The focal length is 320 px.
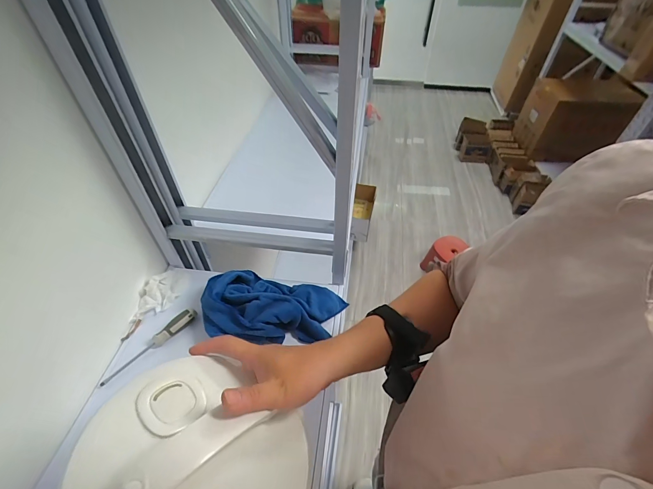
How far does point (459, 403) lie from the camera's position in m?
0.26

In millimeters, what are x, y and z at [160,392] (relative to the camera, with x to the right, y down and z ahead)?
(-163, 145, 315)

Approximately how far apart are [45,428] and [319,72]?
1.74 m

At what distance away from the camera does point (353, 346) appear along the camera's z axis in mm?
360

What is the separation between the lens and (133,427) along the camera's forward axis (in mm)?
288

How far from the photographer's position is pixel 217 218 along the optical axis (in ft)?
2.36

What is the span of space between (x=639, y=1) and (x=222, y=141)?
84.24 inches

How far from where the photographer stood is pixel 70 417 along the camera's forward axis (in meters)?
0.55

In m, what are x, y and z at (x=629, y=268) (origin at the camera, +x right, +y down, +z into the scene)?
(0.192, 0.015, 0.203)

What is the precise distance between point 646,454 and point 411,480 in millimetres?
196

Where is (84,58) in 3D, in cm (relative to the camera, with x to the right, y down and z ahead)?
(-33.9, -26.2, 45.0)

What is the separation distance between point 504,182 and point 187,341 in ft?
8.33

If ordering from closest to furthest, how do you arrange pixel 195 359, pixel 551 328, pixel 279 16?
pixel 551 328 < pixel 195 359 < pixel 279 16

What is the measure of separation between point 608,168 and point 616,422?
0.18 meters

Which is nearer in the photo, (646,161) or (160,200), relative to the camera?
(646,161)

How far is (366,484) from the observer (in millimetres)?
1216

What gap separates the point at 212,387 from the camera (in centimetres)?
33.7

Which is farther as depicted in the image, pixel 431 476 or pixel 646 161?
pixel 431 476

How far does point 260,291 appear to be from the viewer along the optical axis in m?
0.61

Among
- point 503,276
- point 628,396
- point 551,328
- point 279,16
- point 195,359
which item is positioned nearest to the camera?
point 628,396

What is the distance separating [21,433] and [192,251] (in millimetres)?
432

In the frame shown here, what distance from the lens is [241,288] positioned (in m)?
0.61

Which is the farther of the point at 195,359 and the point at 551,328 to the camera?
the point at 195,359
